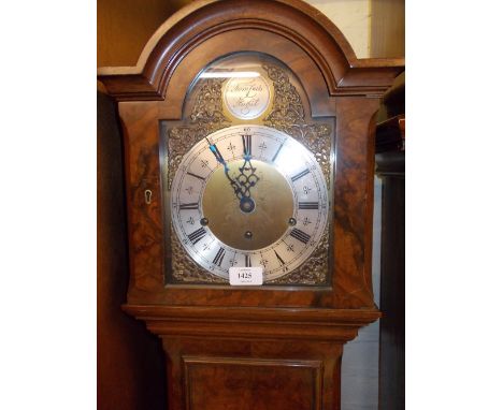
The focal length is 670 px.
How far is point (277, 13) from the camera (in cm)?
91.2
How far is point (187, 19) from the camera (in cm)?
91.8
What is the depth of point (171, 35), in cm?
92.2
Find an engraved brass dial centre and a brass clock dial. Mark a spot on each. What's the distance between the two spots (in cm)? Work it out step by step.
Engraved brass dial centre: at (246, 220), depth ≈ 95.2 cm
Brass clock dial: at (249, 201), depth ≈ 94.8 cm
Gap across the image ≈ 2.8 cm
Depth gap = 95.2 - 94.8 = 0.4 cm
Straight-line distance = √(gap across the image² + depth gap²) = √(2.8² + 0.4²) = 2.8 cm
